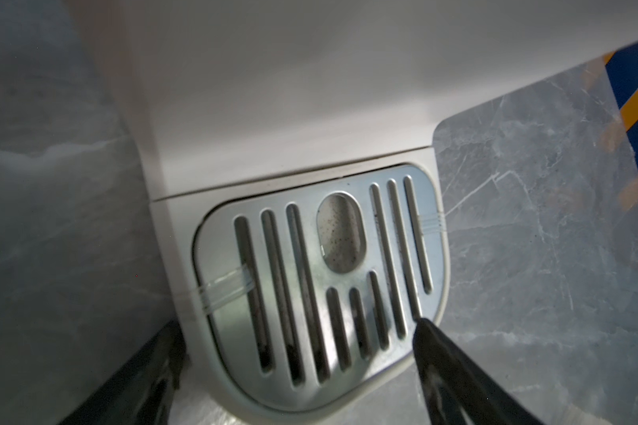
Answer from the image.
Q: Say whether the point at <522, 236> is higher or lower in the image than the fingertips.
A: Higher.
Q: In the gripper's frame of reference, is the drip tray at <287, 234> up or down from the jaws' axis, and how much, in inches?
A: 1.3 inches up.
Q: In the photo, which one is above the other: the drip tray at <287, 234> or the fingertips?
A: The drip tray at <287, 234>.
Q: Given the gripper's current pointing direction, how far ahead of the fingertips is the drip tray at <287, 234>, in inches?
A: 0.4 inches.
